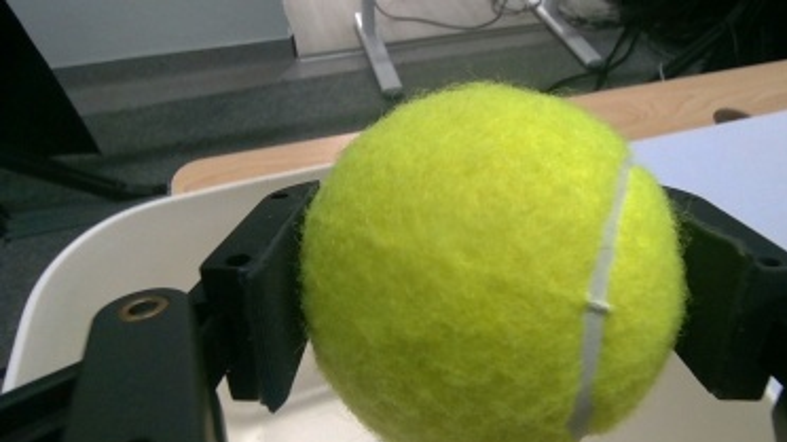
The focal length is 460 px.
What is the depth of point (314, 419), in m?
0.255
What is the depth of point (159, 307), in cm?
7.4
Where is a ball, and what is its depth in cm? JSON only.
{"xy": [487, 275], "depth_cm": 5.0}
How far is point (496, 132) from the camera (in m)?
0.055
